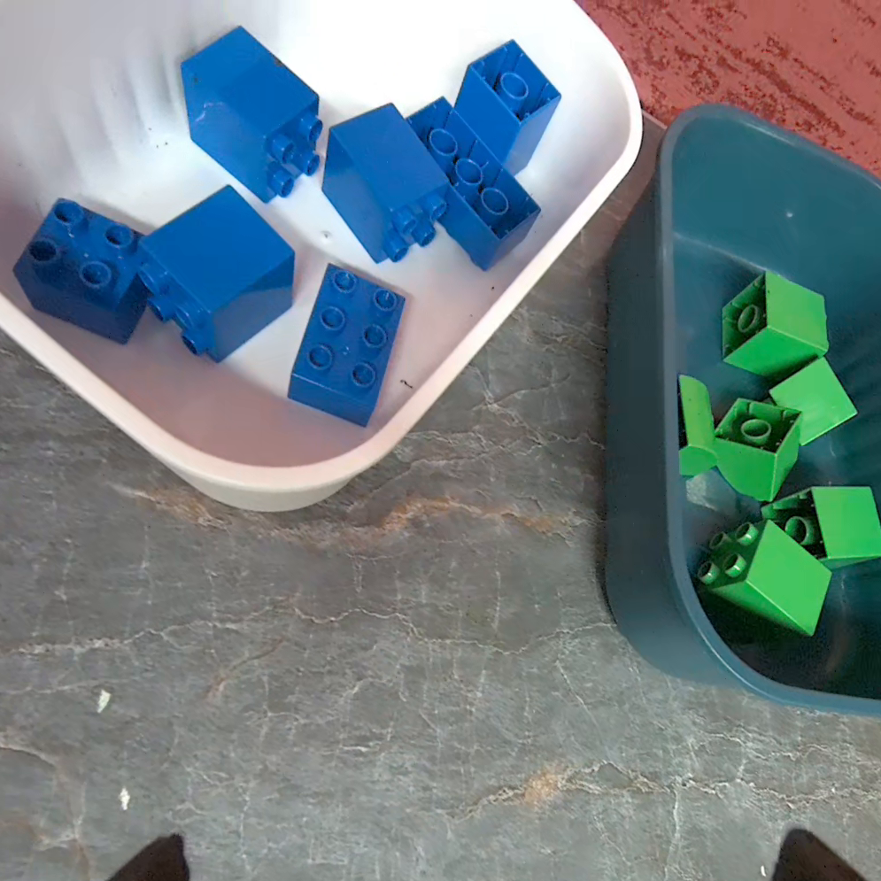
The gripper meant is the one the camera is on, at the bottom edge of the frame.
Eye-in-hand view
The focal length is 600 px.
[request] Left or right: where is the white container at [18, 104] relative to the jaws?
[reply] left
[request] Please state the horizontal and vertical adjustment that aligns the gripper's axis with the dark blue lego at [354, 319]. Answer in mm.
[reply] left by 45 mm, up by 51 mm
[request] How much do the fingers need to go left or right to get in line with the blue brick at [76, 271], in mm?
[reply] left by 131 mm
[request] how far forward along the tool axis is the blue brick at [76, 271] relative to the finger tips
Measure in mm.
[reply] around 152 mm
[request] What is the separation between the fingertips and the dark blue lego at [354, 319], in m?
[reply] around 0.190 m
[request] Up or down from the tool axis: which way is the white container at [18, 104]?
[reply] up
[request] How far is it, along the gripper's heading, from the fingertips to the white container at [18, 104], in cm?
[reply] around 16.5 cm
